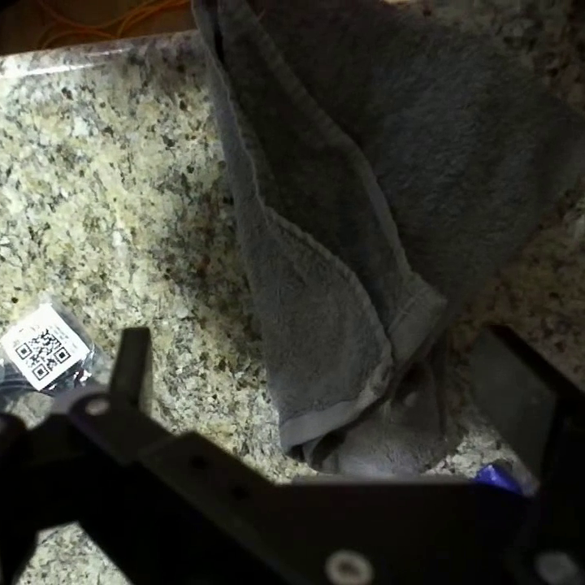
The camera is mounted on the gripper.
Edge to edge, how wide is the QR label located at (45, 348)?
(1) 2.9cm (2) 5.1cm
2
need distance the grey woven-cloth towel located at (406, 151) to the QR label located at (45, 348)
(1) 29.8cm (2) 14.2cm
1
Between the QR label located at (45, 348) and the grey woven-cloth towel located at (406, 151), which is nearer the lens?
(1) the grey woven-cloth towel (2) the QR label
1
